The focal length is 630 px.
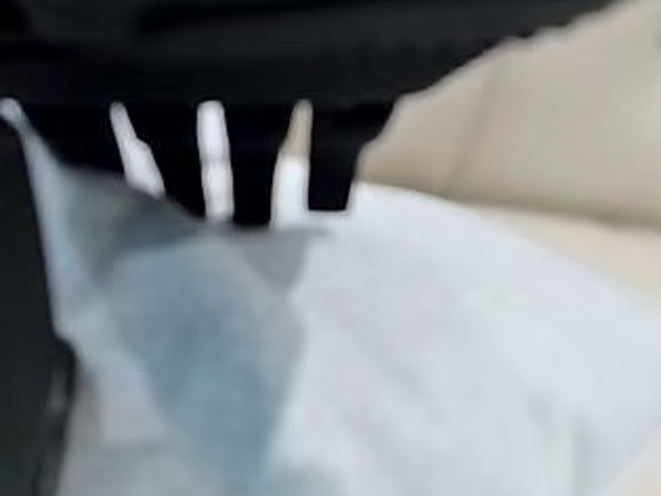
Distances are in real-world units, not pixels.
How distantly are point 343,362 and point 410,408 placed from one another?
45mm

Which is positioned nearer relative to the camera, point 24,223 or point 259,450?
point 24,223

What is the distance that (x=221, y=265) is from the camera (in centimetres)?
15.6

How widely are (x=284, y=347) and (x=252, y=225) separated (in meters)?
0.034

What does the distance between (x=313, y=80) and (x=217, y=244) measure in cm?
8.7

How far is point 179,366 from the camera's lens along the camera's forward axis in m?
0.156

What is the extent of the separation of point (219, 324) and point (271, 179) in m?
0.042

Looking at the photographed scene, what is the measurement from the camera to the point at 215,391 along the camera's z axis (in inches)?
6.28

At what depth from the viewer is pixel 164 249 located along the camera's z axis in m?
0.144

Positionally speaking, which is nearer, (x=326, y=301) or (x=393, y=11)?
(x=393, y=11)

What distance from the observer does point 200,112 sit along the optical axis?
0.117 m

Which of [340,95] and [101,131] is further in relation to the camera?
[101,131]

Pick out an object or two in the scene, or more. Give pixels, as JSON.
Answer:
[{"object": "pale cloth", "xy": [458, 396]}]

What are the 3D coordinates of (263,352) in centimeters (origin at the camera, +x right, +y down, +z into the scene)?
(-1.8, 2.7, 16.5)

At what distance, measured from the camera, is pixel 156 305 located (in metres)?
0.148

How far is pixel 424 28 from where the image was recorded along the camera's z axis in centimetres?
6.5

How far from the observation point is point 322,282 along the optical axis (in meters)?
0.195

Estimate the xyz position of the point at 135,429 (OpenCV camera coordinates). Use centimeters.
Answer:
(-4.9, 4.5, 15.4)
